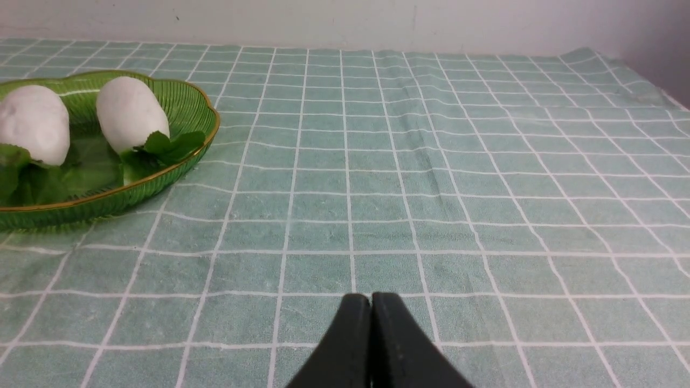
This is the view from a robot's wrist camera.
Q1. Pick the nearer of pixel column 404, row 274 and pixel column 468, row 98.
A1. Pixel column 404, row 274 is nearer the lens.

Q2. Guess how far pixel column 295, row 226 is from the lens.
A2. Somewhere near 37.0 centimetres.

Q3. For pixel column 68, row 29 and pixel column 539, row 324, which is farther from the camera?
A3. Pixel column 68, row 29 lies farther out.

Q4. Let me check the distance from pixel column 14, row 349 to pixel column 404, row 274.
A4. They're about 23.1 centimetres apart.

